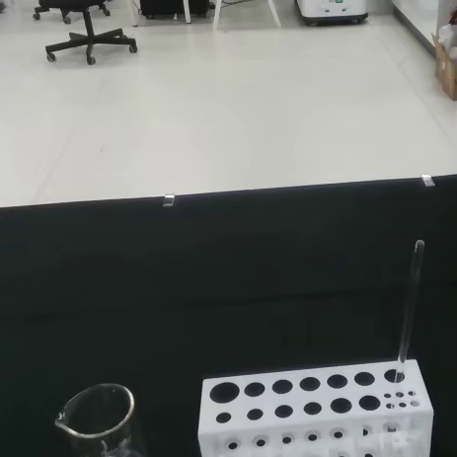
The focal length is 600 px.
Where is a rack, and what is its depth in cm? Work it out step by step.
Pixel: (313, 423)
Endpoints: (199, 417), (431, 417)
Apparent size = 431 − 199 = 232 px
Real size ≈ 22.8 cm
Depth = focal length × real size ÷ apparent size = 600 × 22.8 ÷ 232 = 59.0 cm
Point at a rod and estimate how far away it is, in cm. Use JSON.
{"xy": [408, 306], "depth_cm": 59.5}
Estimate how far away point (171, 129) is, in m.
3.293
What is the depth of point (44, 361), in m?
0.786
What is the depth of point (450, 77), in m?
3.404
